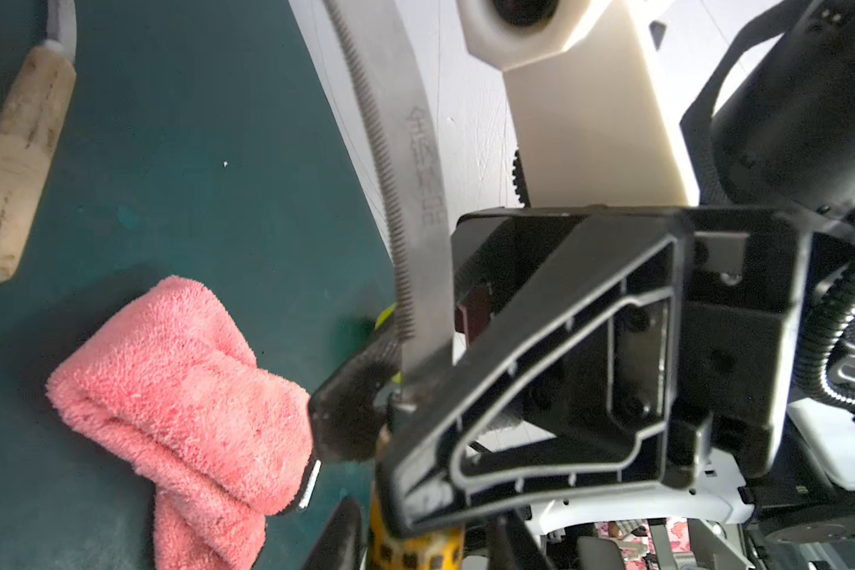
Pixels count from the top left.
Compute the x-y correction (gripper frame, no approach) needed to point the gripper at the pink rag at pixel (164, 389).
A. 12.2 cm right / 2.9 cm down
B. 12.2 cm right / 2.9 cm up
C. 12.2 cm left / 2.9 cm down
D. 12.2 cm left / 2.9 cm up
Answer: C
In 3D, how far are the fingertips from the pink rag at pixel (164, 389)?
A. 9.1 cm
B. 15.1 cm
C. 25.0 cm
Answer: B
